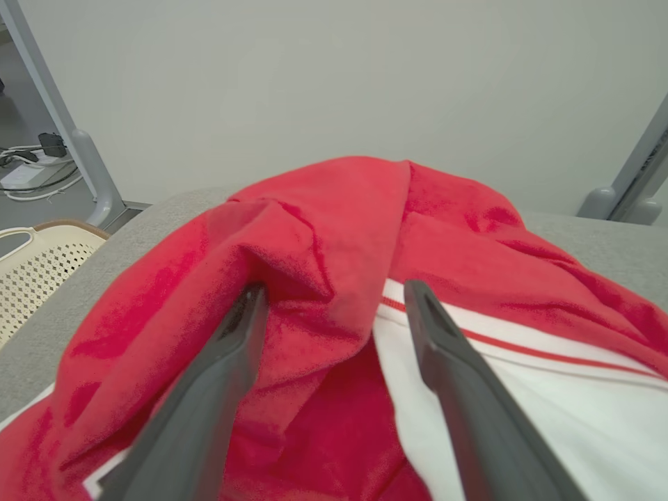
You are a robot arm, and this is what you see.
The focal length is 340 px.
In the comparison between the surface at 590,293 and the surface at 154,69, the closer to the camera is the surface at 590,293.
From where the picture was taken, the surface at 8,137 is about 115.5 cm away.
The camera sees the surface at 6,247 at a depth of 58.7 cm.
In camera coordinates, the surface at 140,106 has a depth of 61.2 cm.
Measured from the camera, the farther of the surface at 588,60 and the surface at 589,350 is the surface at 588,60.
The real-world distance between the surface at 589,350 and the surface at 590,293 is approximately 3.5 cm.
